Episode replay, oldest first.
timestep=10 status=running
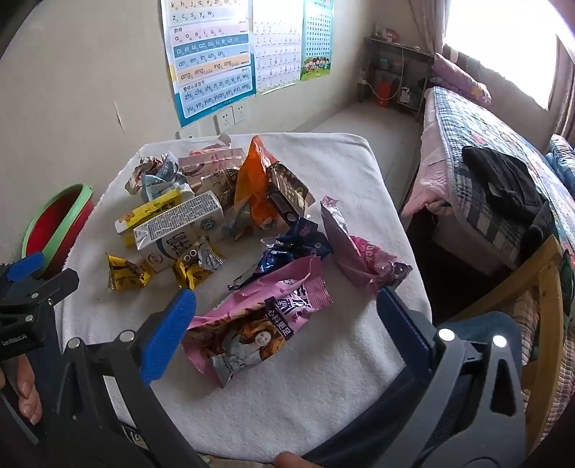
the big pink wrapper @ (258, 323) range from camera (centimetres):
17.4
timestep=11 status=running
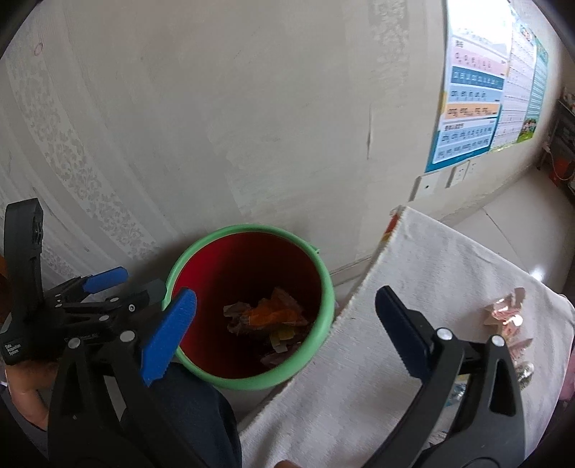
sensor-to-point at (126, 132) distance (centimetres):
22.0
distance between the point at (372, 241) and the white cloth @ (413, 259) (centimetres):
35.1
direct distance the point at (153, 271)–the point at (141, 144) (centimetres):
30.2
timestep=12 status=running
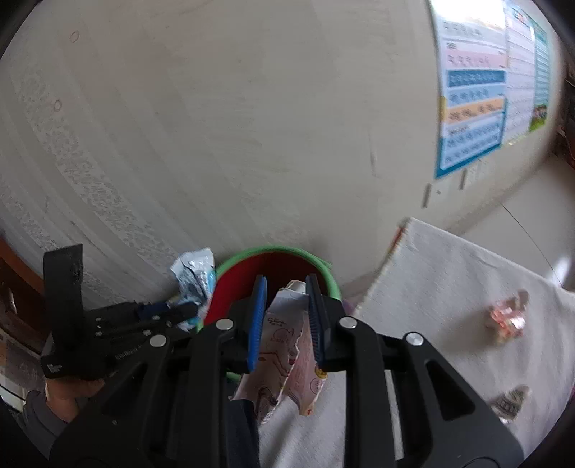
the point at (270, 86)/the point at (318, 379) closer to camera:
point at (318, 379)
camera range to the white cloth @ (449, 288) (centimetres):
26.3
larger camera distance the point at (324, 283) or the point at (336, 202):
point at (336, 202)
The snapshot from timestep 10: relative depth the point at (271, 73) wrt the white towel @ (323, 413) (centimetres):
70.7
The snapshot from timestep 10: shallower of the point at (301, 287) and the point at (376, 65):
point at (301, 287)
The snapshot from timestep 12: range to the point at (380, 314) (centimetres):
28.2
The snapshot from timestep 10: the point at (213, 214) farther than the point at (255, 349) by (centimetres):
8.1
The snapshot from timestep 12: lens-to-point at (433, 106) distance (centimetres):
32.7
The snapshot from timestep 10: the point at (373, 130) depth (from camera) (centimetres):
149.8
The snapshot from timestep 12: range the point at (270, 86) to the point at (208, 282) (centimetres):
26.1
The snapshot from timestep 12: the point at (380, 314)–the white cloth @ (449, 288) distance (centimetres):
12.1
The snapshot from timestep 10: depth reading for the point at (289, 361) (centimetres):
18.4
